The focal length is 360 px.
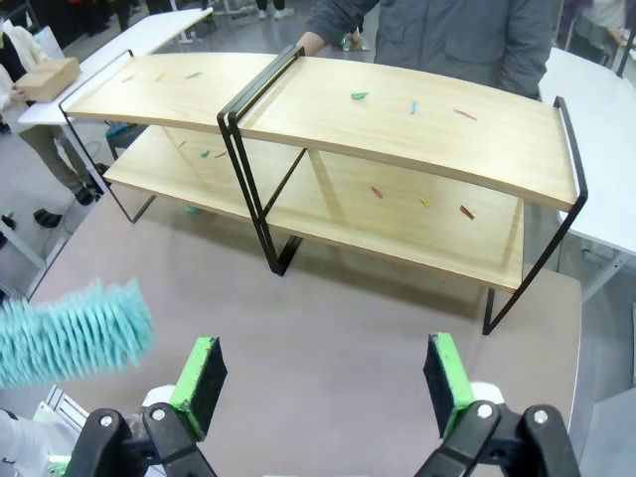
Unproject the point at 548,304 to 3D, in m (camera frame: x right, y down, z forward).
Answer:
(0.435, 0.113, 0.581)

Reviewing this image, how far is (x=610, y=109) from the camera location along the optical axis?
0.922 meters

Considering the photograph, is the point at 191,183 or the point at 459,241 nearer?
the point at 459,241

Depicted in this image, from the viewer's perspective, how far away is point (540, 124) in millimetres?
374

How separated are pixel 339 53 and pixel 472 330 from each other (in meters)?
3.100

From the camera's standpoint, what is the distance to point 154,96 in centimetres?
48.5

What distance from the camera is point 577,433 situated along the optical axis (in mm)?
1044

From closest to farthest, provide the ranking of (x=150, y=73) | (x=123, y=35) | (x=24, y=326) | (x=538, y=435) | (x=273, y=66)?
(x=538, y=435)
(x=24, y=326)
(x=273, y=66)
(x=150, y=73)
(x=123, y=35)

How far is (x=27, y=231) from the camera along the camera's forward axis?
204.7 centimetres

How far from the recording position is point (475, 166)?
336mm

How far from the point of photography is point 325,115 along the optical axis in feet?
1.318

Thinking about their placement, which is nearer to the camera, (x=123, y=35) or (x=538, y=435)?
(x=538, y=435)

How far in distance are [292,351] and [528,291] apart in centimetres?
45.2

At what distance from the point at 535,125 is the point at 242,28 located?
4.221m

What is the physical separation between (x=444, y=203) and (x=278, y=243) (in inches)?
13.36

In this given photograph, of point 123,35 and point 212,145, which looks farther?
point 123,35

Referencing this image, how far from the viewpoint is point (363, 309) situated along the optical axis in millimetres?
624

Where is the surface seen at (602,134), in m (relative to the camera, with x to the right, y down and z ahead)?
(0.891, -0.346, 0.840)

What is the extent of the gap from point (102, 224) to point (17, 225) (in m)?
2.227

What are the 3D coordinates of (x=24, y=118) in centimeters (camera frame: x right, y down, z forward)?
(-151.9, -65.0, 132.1)

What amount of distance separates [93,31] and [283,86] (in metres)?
6.602

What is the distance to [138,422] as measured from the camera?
84 mm

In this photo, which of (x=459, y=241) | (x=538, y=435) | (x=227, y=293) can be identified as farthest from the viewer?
(x=227, y=293)
